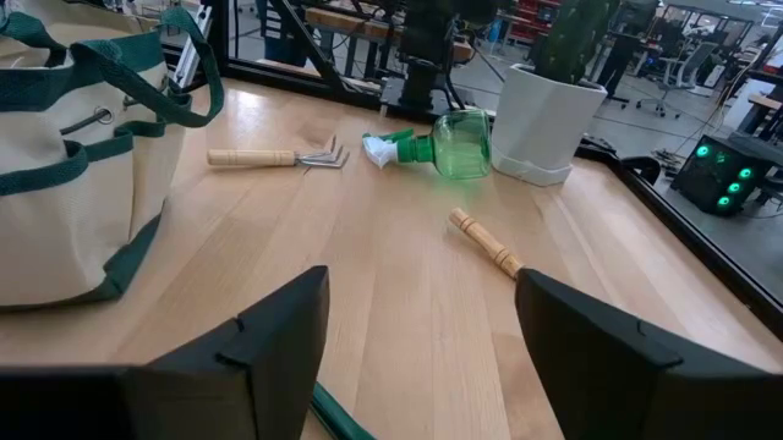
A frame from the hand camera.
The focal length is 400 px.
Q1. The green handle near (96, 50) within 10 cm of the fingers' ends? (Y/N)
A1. N.

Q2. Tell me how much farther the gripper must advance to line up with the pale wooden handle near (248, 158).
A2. 32.9 cm.

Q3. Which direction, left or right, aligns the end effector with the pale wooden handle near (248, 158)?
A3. Left.

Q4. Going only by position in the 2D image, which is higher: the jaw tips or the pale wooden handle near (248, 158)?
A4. The pale wooden handle near (248, 158).

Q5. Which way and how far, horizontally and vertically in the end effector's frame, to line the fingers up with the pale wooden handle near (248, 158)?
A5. Left by 16.3 cm / down by 3.4 cm.

